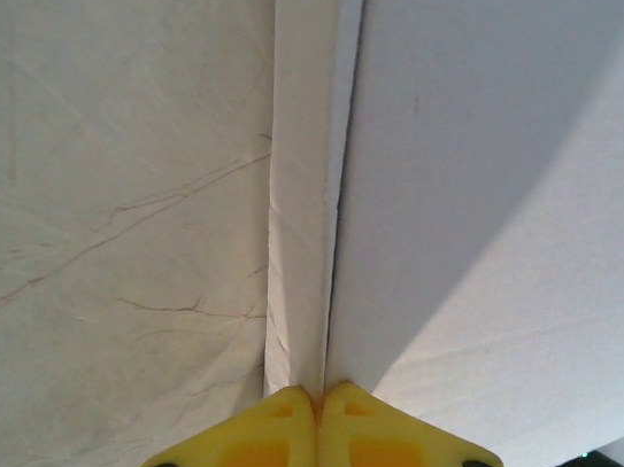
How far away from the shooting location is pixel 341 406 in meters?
0.081

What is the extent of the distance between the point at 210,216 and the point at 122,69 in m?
0.031

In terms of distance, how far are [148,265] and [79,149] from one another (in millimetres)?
24

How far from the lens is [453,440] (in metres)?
0.068

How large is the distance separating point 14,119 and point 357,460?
0.072m

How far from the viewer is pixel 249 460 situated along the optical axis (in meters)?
0.071

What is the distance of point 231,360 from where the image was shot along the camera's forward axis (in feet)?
0.346

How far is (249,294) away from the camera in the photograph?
4.05 inches

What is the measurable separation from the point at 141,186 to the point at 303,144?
0.032 m

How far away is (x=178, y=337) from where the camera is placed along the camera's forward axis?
9.4 centimetres

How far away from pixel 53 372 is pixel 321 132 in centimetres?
6.5

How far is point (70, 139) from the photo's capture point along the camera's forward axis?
69 millimetres

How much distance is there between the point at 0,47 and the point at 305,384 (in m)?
0.083

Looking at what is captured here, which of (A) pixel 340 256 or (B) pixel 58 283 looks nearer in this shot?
(B) pixel 58 283

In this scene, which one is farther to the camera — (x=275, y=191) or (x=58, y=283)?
(x=275, y=191)

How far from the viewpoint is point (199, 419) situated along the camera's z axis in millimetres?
104

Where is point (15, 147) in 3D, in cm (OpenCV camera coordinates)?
(-4.3, -1.2, 6.5)

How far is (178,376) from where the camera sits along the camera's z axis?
0.318 feet

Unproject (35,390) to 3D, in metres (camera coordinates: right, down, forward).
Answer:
(-0.048, 0.027, 0.077)

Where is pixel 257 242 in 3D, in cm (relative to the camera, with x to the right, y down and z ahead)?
(-1.2, 0.2, 10.0)

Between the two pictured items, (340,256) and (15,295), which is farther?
(340,256)
